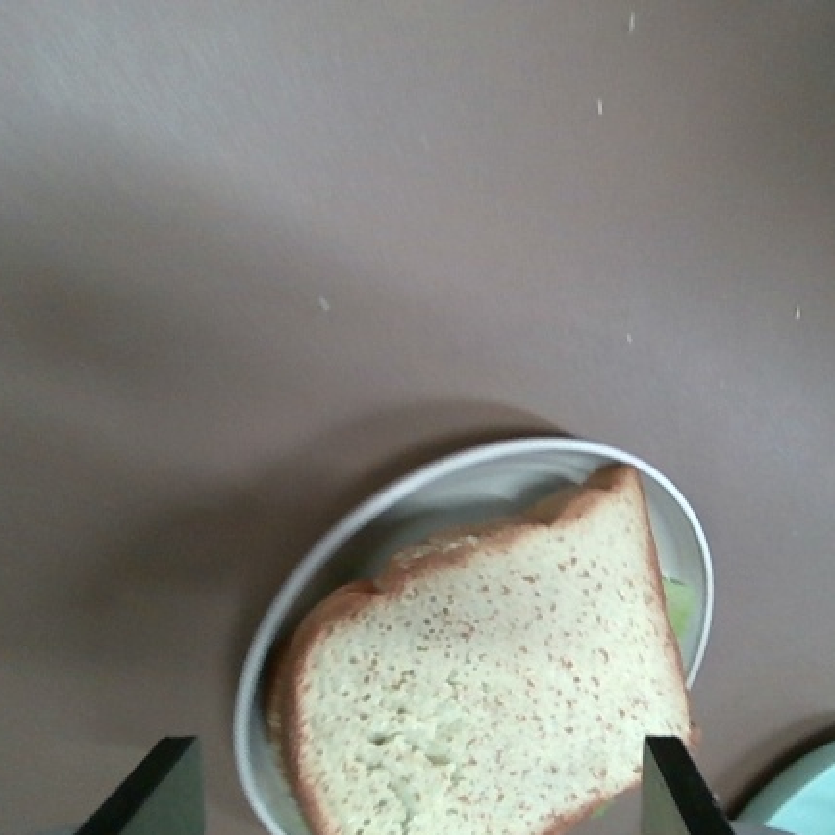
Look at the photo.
Does the width of the bread slice exceed 28 centimeters? (yes/no) no
depth from camera for the bread slice
[centimetres] Roughly is fine. Just the number. 26
What distance is the plate at <485, 481> from the camera at? [centimetres] Roughly is fine. Just the number. 27
